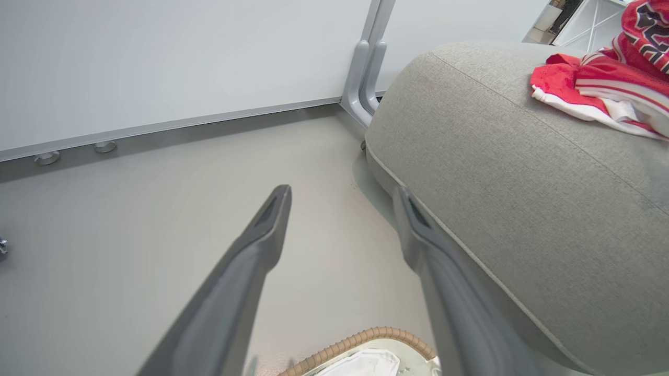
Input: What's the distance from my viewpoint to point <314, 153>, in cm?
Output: 70.6cm
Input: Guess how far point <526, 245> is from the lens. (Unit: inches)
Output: 14.1in
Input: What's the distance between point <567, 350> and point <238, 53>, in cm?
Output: 78.2cm
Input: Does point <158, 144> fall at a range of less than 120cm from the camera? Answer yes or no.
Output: yes
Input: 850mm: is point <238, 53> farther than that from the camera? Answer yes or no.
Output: no
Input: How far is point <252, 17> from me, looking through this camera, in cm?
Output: 48.6cm
